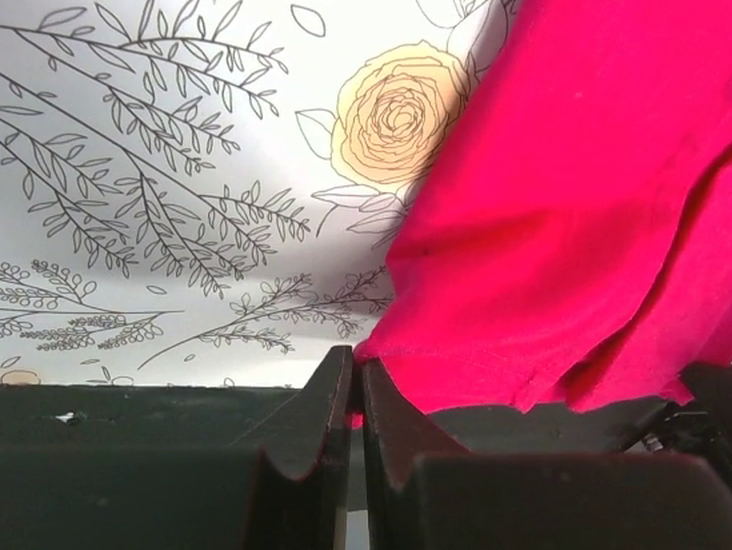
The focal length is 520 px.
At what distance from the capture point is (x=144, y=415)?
0.187 m

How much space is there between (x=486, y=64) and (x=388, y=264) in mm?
62

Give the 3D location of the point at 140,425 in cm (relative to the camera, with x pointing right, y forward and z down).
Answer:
(-8.4, 19.0, 5.6)

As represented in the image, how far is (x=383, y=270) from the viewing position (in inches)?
6.86

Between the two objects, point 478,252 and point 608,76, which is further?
point 478,252

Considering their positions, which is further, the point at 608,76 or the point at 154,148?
the point at 608,76

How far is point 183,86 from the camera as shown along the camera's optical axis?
11.4cm

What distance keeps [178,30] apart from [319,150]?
4.3 centimetres

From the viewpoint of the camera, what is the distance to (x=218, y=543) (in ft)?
0.095

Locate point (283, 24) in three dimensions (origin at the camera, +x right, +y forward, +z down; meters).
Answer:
(-0.018, 0.112, -0.053)

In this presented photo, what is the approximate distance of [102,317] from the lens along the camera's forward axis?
150mm

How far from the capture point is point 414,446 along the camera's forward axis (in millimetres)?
79

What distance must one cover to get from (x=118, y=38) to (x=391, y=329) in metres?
0.097

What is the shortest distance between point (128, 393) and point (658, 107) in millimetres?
191

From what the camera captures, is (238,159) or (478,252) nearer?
(238,159)

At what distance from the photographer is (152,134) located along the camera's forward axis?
0.119 m

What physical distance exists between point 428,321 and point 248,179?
0.066 meters

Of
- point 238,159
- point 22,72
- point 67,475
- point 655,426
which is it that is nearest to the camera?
point 67,475

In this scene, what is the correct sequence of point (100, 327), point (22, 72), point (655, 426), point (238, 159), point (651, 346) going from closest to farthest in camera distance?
1. point (22, 72)
2. point (238, 159)
3. point (100, 327)
4. point (651, 346)
5. point (655, 426)

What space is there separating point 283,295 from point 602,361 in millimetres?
137

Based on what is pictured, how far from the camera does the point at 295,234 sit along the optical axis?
152 mm

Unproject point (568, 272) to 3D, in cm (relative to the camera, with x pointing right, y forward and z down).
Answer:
(6.7, 17.4, -0.1)

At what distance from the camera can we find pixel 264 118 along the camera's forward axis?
125 millimetres
